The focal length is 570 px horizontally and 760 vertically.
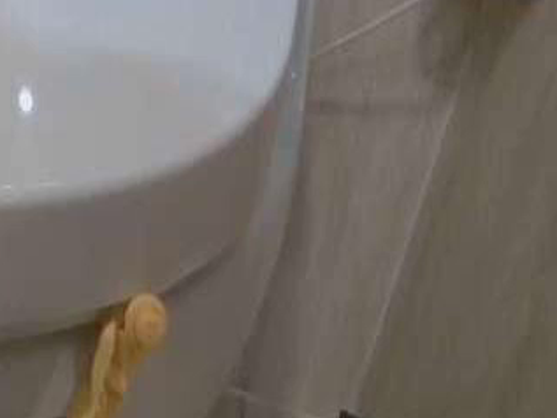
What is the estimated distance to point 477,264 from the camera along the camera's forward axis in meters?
0.724

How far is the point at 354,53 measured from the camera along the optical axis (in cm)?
79.1

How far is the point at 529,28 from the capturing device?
0.726m

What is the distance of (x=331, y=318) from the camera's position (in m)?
0.861

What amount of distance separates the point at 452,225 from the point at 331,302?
18.5 cm

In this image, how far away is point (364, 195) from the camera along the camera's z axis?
2.696 ft

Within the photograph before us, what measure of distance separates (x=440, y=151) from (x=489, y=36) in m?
0.119

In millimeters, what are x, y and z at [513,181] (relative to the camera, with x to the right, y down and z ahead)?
(261, -22, 686)

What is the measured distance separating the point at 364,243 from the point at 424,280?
90 mm

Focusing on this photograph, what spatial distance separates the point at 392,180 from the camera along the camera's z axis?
0.807m

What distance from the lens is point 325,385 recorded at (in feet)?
2.871

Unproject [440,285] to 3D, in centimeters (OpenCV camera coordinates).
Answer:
(21.3, 7.8, 79.4)

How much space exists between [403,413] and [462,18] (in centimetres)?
40.3

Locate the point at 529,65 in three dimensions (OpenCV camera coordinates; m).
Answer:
(0.284, -0.122, 0.708)

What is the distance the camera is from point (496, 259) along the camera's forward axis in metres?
0.687

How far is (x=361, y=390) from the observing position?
2.861ft

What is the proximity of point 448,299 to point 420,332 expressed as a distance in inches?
2.55
